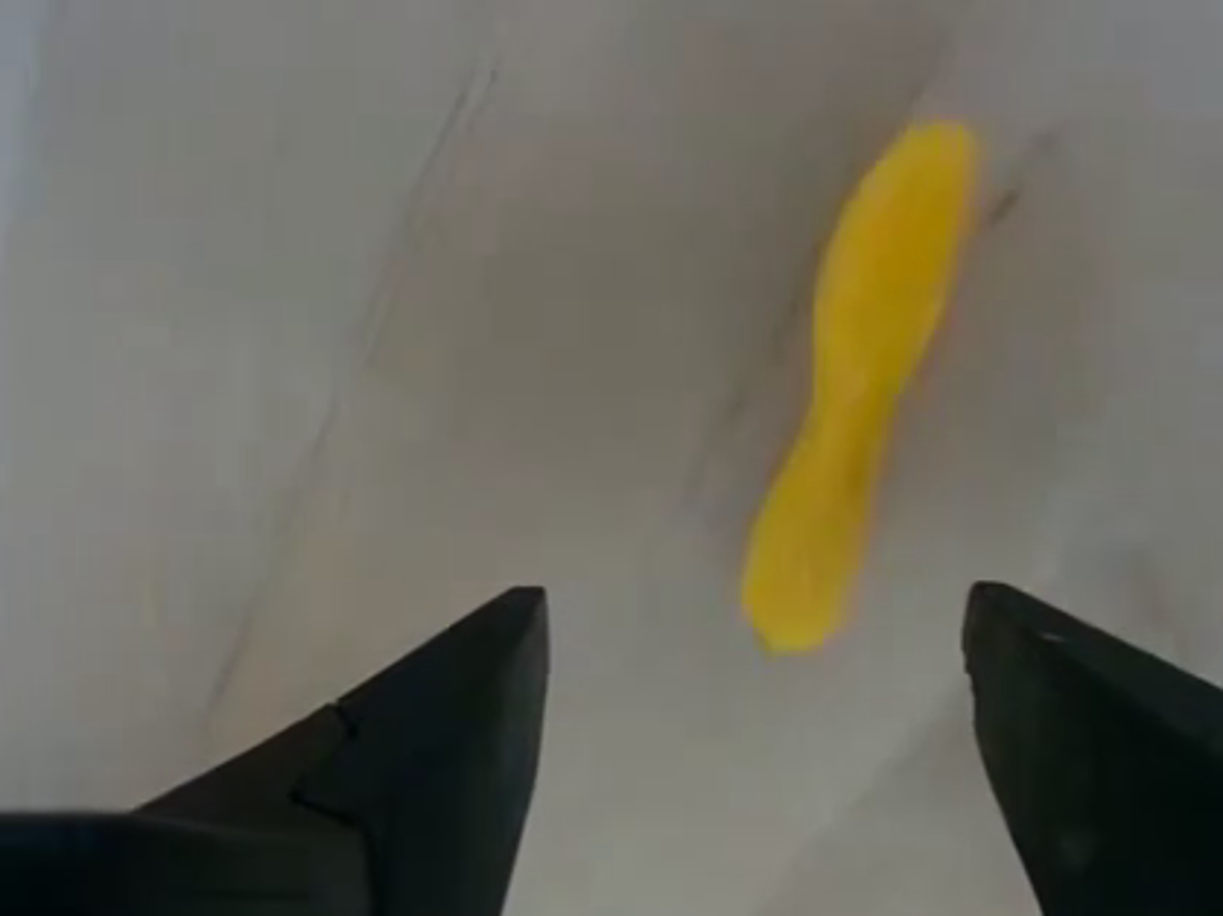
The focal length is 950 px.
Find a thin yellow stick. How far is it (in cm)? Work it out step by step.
Position in the image: (862, 377)
Edges: (766, 645), (937, 120)
Size in pixels = √((937 − 766)² + (645 − 120)²) = 552 px
Physical size ≈ 7.9 cm
Distance from the camera = focal length × physical size ÷ size in pixels = 950 × 7.9 ÷ 552 = 13.6 cm
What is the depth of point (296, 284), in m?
0.137
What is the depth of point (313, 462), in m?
0.148
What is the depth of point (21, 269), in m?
0.142
